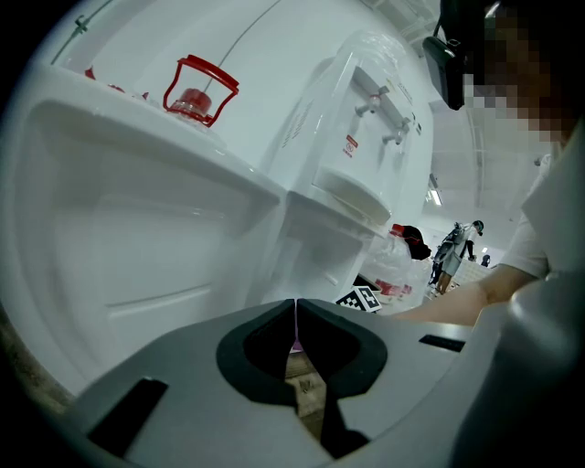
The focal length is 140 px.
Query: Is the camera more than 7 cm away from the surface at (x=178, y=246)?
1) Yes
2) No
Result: 1) Yes
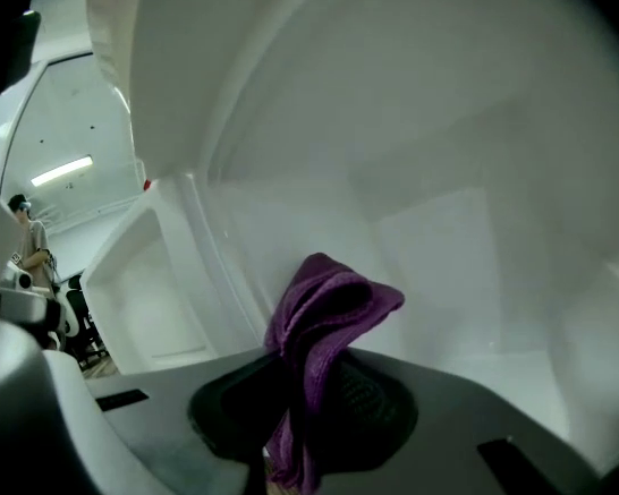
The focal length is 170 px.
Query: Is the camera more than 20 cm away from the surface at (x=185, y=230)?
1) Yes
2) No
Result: 2) No
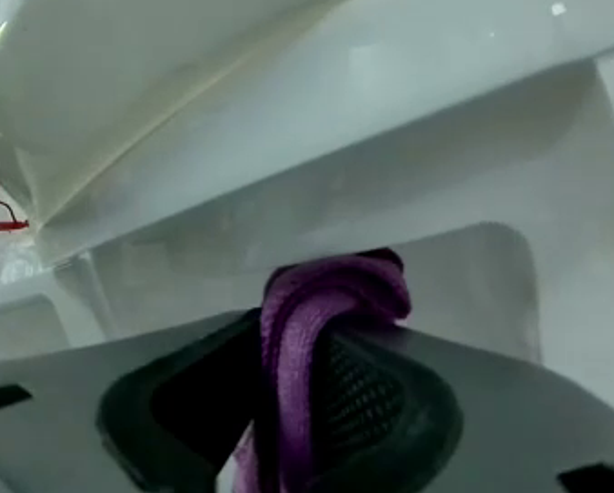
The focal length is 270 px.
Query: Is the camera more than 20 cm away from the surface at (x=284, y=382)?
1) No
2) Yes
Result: 1) No
